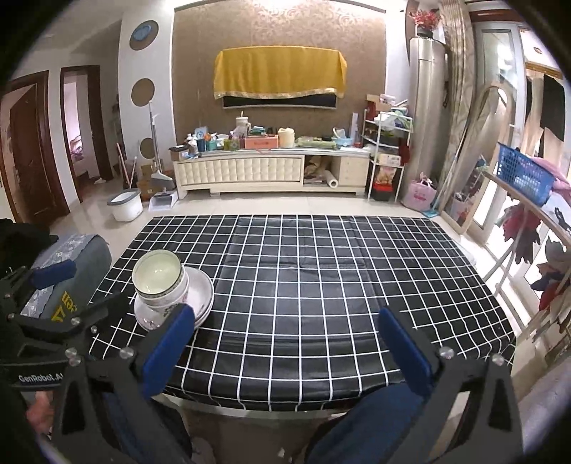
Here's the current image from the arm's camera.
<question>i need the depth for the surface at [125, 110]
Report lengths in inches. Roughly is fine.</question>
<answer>61</answer>
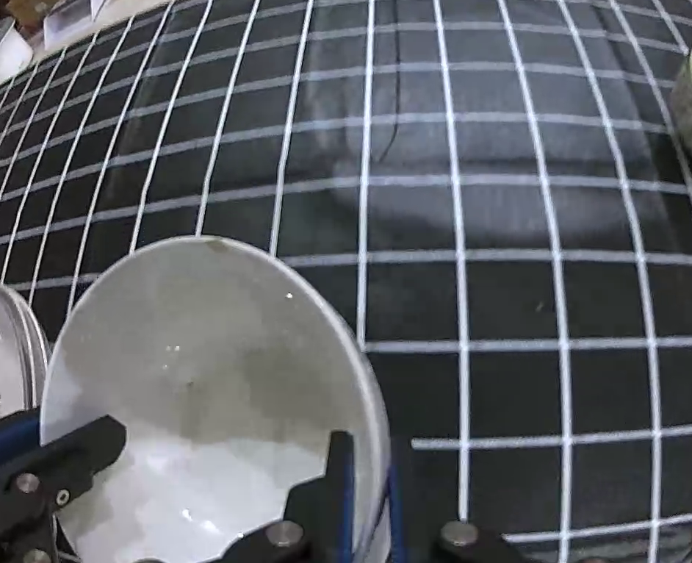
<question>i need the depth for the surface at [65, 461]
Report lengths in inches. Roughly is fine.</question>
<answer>4</answer>
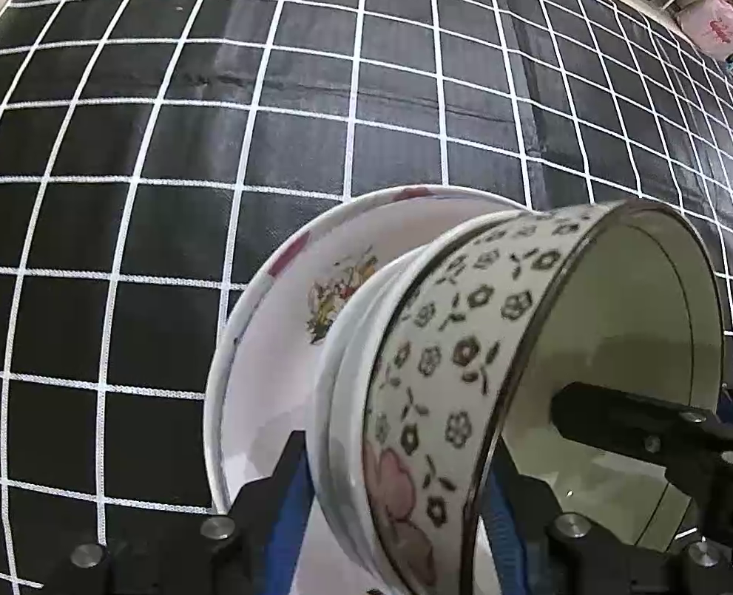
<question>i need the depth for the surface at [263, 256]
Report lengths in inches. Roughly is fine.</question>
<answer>8</answer>
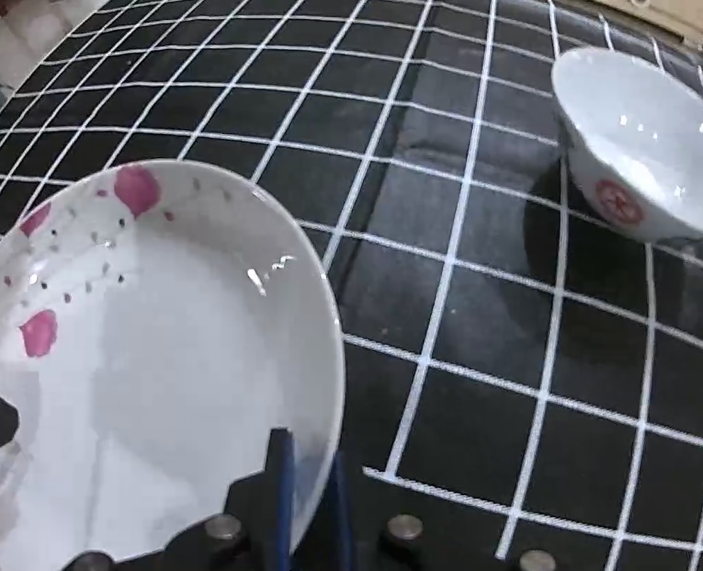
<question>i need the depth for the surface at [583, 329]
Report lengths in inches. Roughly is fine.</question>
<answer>7</answer>
